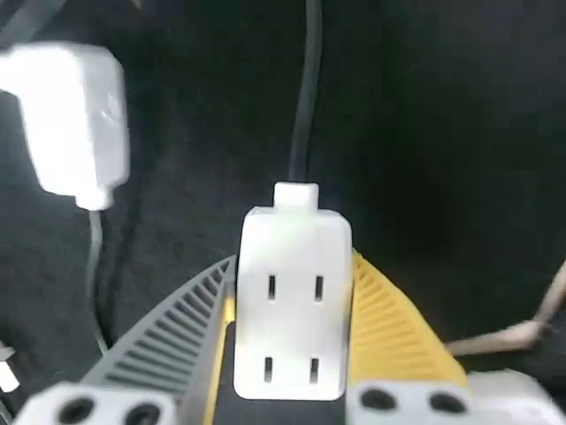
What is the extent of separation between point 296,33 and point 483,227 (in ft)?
0.323

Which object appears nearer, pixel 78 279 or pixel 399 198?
pixel 399 198

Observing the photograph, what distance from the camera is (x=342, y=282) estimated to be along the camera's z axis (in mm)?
113

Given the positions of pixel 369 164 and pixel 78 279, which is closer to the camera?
pixel 369 164

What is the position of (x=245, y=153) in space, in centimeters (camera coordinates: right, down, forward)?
(-1.1, -2.1, 15.5)

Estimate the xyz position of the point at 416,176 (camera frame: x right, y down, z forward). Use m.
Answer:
(0.053, -0.012, 0.149)

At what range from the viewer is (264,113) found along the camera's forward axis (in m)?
0.151

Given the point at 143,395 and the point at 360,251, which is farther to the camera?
the point at 360,251

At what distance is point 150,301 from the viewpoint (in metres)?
0.175

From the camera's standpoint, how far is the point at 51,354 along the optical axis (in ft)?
0.617

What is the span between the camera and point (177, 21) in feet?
0.481

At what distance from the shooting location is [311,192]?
11.4cm

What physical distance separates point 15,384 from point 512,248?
23.0 centimetres

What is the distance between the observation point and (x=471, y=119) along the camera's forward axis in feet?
0.466

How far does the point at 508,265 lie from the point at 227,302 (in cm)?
10.9

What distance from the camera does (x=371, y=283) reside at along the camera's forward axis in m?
0.114

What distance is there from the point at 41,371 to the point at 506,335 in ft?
0.678

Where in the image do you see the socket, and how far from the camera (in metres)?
[292,345], 0.115 metres
